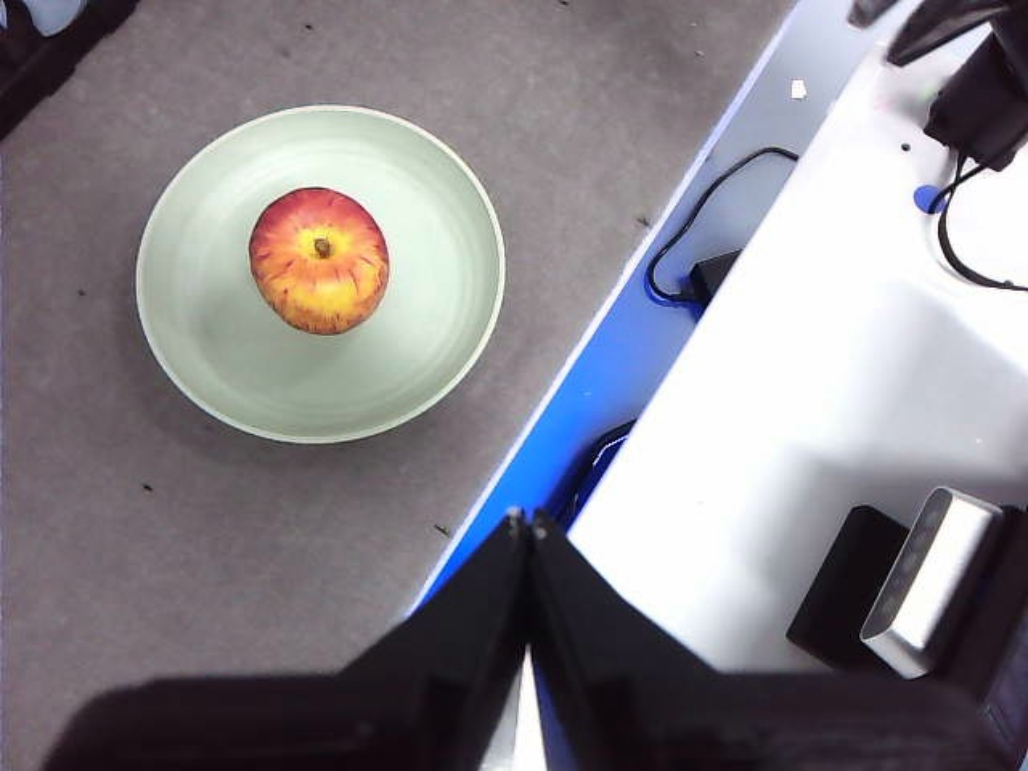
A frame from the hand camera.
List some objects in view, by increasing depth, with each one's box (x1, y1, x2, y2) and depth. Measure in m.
- red yellow apple: [249, 188, 389, 334]; 0.362 m
- pale green plate: [137, 106, 504, 443]; 0.416 m

